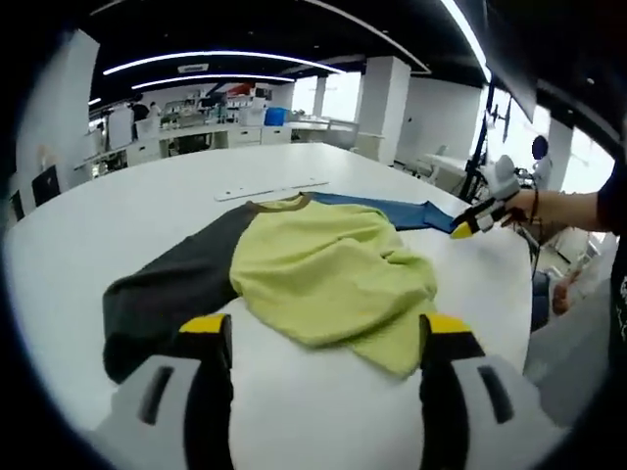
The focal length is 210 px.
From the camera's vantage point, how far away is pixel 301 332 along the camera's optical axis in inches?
7.02

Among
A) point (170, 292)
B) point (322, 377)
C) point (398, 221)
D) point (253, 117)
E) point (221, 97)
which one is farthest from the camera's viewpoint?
point (221, 97)

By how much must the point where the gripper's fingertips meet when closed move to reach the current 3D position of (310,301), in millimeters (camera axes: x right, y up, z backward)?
(-11, -26, -89)

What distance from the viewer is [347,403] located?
0.405 feet

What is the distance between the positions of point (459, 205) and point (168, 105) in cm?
630.6

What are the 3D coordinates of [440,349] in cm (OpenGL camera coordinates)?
(5.4, -5.4, -7.1)

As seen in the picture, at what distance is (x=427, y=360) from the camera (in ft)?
0.237

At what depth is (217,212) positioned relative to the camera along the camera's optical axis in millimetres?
352

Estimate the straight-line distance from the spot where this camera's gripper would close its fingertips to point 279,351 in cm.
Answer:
7.9

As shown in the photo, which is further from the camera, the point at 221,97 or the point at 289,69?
the point at 289,69

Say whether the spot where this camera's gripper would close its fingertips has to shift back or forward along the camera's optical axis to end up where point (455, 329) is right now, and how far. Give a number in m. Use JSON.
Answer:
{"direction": "back", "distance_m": 0.040}

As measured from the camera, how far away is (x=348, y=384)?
14.0 cm

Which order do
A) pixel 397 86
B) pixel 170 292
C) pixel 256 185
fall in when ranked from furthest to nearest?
pixel 397 86 > pixel 256 185 > pixel 170 292

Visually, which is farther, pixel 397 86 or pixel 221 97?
pixel 221 97

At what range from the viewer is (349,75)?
464.3 centimetres

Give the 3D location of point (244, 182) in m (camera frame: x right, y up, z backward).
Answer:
(-0.199, 0.120, -0.490)

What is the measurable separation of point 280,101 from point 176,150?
5.082m

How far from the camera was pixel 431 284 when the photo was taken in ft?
0.685

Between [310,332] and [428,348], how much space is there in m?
0.127

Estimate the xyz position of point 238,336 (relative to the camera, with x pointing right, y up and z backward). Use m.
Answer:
(-0.080, -0.101, -0.166)

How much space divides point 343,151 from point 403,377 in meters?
1.062

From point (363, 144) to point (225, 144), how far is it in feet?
9.130

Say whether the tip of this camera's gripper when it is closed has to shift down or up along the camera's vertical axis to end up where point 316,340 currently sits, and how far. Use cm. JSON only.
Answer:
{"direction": "down", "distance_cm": 5.2}

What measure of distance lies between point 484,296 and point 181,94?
7.274 metres

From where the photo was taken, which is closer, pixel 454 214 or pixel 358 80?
pixel 454 214

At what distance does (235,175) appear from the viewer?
0.532 metres

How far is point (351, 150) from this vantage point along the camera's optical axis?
2459mm
